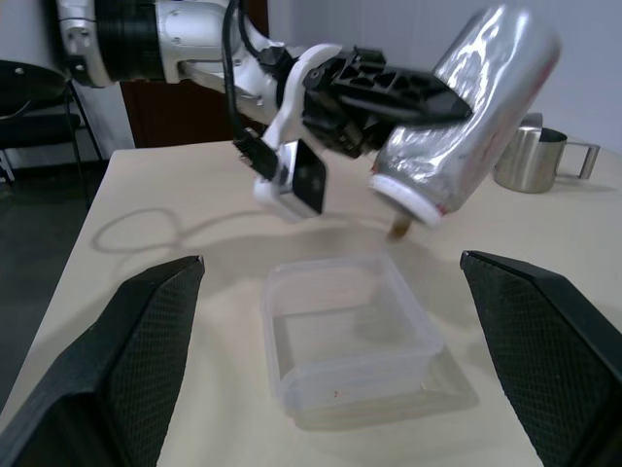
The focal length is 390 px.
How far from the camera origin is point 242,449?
0.718 ft

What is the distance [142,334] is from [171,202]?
443 millimetres

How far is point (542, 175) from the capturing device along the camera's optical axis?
50.3 cm

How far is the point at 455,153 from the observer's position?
185mm

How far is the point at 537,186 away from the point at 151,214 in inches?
19.57

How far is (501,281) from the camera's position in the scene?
0.085 meters

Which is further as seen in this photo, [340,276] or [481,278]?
[340,276]

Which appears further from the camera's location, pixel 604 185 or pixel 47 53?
pixel 604 185

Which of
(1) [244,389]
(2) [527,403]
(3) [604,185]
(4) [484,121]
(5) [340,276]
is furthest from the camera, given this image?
(3) [604,185]

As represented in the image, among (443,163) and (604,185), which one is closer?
(443,163)

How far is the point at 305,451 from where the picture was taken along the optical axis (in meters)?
0.219

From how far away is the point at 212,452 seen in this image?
217 millimetres

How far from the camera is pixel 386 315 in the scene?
1.011 ft

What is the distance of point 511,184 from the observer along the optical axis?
52.0 centimetres

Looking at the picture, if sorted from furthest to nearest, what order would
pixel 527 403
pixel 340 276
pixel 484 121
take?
pixel 340 276 > pixel 484 121 > pixel 527 403

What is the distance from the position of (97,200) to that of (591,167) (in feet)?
2.109

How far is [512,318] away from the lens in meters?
0.080

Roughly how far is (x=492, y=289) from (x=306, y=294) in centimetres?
24.6

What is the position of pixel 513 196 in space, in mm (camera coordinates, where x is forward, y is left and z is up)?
(508, -277, 45)

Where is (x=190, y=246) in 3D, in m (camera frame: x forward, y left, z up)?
(0.398, 0.117, -0.017)

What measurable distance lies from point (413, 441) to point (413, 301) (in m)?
0.092

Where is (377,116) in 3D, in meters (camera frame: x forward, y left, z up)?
(0.213, -0.040, 0.063)

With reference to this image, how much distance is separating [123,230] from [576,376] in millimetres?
441
